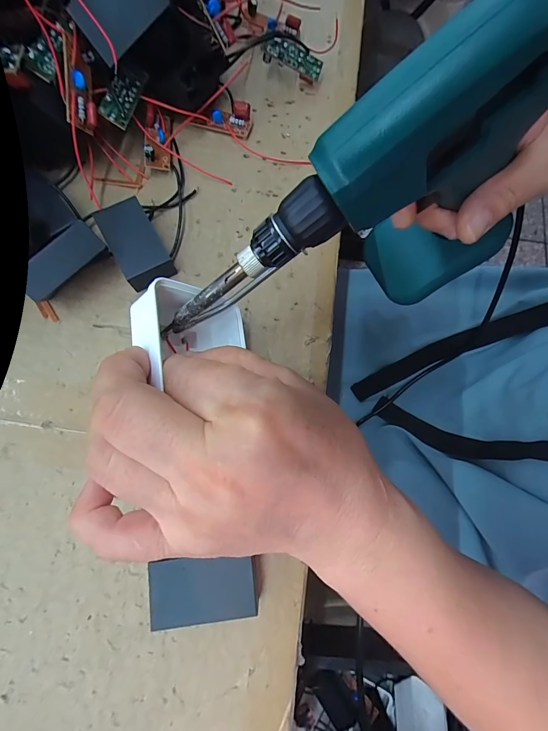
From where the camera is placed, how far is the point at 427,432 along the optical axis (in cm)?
38.6

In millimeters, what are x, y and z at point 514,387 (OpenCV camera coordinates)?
(226, 20, 313)

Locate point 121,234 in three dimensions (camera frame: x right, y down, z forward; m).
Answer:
(-0.089, -0.077, 0.196)

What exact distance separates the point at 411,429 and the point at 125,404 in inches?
14.42

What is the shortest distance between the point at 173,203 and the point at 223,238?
0.042 m

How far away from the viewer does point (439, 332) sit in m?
0.395

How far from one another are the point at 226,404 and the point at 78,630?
0.153m

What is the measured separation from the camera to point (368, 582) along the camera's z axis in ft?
0.451

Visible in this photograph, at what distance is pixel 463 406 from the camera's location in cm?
36.9

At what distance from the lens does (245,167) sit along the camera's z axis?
231mm

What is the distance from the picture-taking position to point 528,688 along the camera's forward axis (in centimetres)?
14.4

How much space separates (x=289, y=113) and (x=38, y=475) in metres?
0.286

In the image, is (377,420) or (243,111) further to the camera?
(377,420)

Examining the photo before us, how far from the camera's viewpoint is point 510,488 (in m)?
0.296

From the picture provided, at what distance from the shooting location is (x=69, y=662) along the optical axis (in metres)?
0.160

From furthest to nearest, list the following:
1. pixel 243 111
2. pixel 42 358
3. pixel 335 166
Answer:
1. pixel 243 111
2. pixel 42 358
3. pixel 335 166

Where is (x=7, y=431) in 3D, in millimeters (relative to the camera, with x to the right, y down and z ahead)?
(-148, 37, 185)

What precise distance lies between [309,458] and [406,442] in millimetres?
315

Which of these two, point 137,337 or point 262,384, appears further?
point 137,337

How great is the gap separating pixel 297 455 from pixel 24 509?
161 mm

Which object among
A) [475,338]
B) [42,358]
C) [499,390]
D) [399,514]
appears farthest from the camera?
[475,338]

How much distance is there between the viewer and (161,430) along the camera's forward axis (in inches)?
4.03

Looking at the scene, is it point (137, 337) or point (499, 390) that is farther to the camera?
point (499, 390)
